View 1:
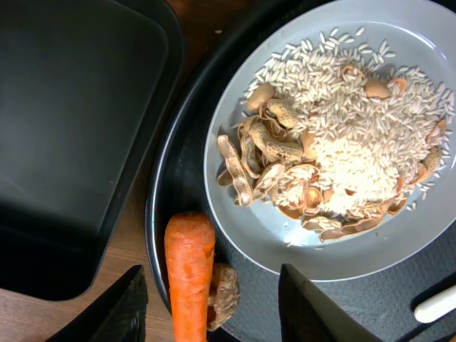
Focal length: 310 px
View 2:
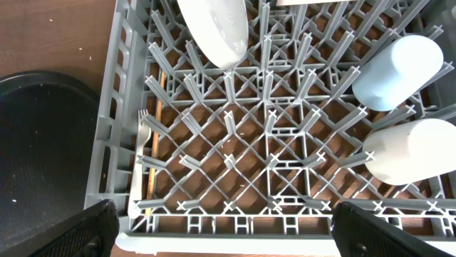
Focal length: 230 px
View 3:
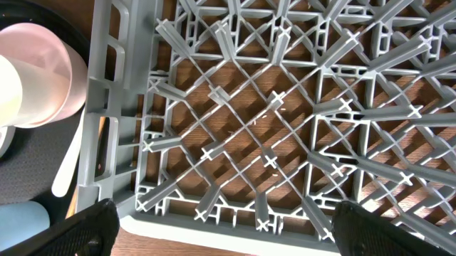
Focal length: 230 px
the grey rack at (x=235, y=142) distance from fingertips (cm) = 19.0
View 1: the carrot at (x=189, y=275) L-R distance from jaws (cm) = 1.6 to the left
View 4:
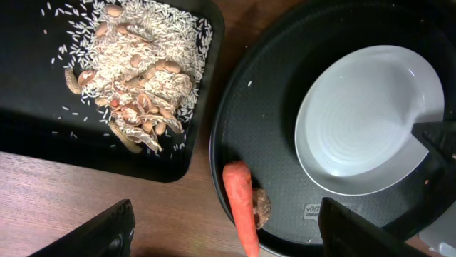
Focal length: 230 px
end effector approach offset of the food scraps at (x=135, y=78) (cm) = 16.4
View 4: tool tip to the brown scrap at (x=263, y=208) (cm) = 20.1
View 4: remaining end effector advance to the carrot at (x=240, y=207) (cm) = 13.1
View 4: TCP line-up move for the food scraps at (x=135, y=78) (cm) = 9.5 to the left; 1.4 up
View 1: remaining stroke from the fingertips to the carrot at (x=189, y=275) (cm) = 7.6
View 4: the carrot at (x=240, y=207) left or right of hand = right
